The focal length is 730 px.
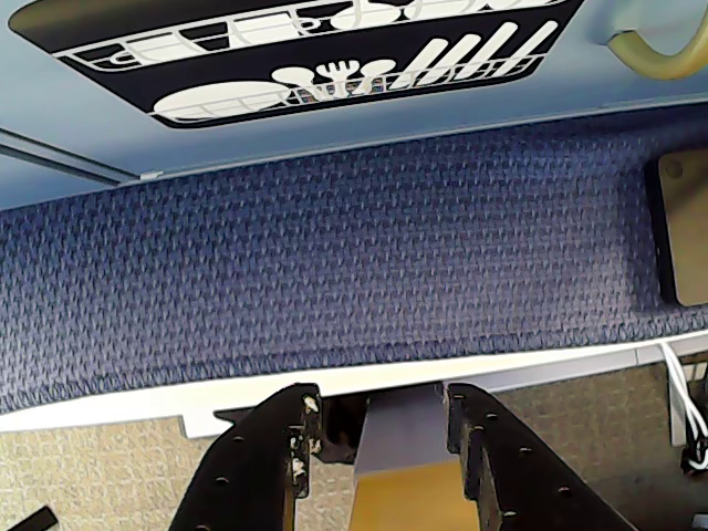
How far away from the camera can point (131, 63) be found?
0.177 m

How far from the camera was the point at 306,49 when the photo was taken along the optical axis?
7.26 inches

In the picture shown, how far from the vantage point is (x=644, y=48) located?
0.202 meters
